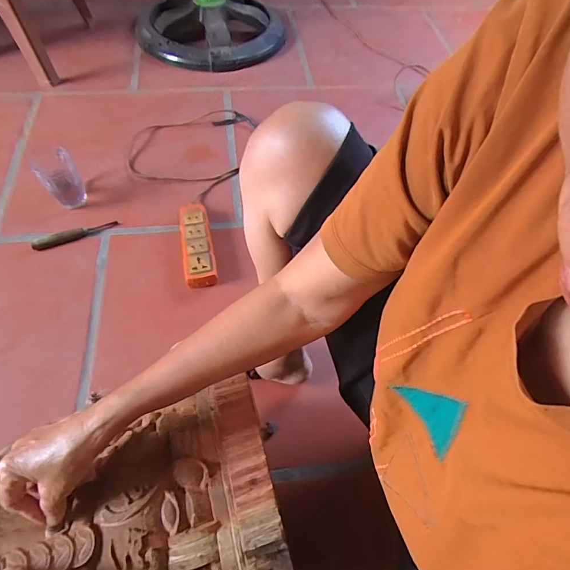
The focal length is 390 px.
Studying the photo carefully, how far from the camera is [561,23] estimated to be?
0.169 metres

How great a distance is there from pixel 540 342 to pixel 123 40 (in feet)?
5.012

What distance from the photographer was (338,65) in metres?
1.222

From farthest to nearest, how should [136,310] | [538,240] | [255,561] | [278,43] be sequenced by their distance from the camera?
[278,43]
[136,310]
[255,561]
[538,240]

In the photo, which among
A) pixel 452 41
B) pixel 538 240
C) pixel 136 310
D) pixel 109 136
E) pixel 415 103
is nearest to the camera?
pixel 538 240

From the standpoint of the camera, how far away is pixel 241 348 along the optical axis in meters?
0.367

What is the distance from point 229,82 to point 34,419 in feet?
3.238

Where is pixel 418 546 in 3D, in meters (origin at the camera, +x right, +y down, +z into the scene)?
(0.106, 0.208, 0.310)

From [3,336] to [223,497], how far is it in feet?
1.811

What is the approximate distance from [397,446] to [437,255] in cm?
19.0

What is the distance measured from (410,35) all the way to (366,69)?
32.1cm

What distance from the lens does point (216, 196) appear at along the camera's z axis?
926 millimetres

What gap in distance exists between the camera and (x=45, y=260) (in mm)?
802

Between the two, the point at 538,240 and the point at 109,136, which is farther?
the point at 109,136

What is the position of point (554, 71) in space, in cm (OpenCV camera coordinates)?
(12.1, -9.7, 17.6)

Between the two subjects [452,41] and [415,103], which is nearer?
[415,103]

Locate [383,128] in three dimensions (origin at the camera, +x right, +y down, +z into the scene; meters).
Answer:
(0.282, -0.449, 1.118)

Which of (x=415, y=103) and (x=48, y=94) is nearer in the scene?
(x=415, y=103)

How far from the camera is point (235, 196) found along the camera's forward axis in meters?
0.924

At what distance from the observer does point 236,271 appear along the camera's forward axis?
800 millimetres

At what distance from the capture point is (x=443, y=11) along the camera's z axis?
4.797 ft

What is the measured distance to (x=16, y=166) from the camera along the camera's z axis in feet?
3.089

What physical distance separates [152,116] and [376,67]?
70.9cm
